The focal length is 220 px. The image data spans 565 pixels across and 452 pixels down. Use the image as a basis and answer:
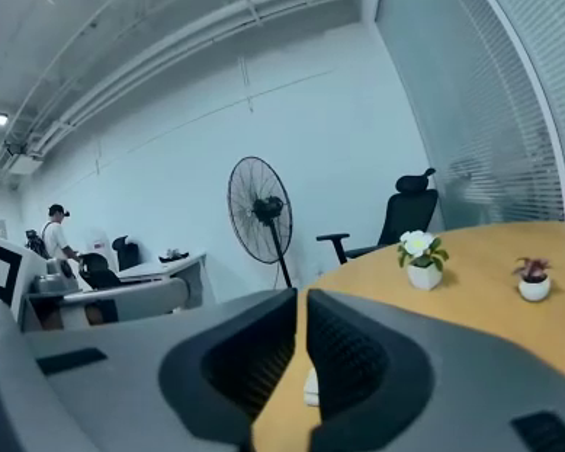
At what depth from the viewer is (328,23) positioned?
160.8 centimetres

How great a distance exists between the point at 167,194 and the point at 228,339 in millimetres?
2619

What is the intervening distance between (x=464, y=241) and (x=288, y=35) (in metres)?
2.42

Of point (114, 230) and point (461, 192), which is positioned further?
point (114, 230)

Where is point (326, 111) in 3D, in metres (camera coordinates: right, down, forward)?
(0.387, -1.033, 1.754)

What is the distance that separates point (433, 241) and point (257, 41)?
2.54 meters

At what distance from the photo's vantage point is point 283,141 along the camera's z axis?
1.91 m

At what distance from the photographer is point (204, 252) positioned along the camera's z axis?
2.31 metres

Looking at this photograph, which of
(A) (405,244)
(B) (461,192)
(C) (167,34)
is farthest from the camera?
(C) (167,34)

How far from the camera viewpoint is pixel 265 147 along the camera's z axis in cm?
196.3

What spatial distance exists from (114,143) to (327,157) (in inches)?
113.71

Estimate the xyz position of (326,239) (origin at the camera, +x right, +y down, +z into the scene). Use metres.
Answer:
(0.305, 0.097, 1.528)

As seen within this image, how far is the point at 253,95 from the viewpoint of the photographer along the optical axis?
1924mm

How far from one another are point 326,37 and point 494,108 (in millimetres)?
1840

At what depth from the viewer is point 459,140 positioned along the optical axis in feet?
3.08

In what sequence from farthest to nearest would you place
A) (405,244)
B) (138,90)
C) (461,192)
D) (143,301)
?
(138,90) → (461,192) → (405,244) → (143,301)

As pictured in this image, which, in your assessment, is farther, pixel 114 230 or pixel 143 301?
pixel 114 230

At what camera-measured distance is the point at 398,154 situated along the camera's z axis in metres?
1.61

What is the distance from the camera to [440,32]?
2.176 ft

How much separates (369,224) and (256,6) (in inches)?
87.19

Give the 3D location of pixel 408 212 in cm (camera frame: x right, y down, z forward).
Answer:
(82.5, -6.1, 129.1)

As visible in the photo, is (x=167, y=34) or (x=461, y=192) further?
(x=167, y=34)

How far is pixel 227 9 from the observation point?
130.2cm
